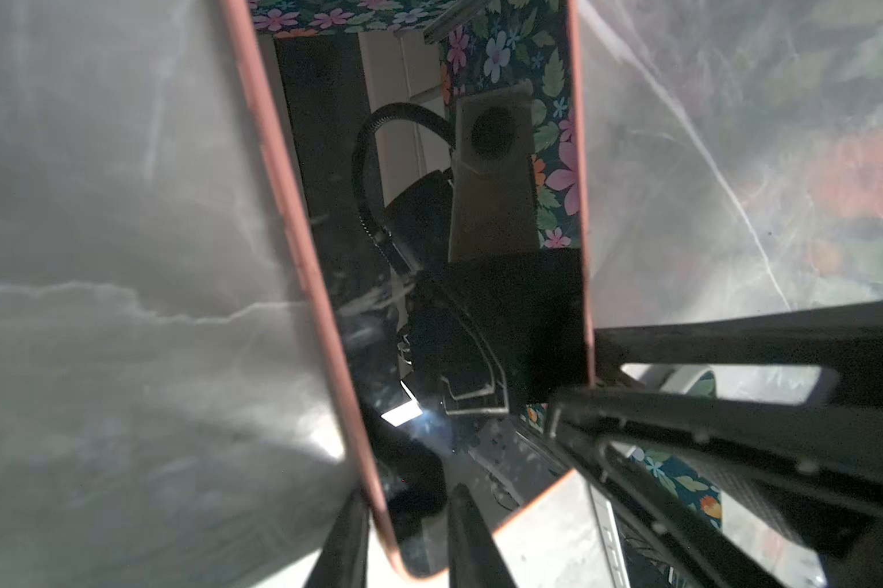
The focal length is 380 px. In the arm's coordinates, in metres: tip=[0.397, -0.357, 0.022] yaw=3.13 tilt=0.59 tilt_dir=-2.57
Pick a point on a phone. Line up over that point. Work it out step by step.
Phone: at (424, 391)
Spot straight below the gripper: (391, 490)
Error right in the picture ≈ 0.007 m
Error up in the picture ≈ 0.027 m
Picture right, in the arm's axes = (cos(yaw), sin(yaw)) = (cos(3.13), sin(3.13)) = (-1.000, 0.012)
Picture up, in the arm's axes = (-sin(yaw), cos(yaw)) = (-0.012, -1.000)
Move = error right · picture right + error up · picture up = 0.007 · (-1.000, 0.012) + 0.027 · (-0.012, -1.000) = (-0.007, -0.027) m
Target = tip + move = (0.397, -0.357) + (-0.007, -0.027) = (0.390, -0.384) m
Distance to move = √((-0.007)² + (-0.027)²) = 0.028 m
Already lined up (within 0.02 m)? 0.028 ≥ 0.02, so no
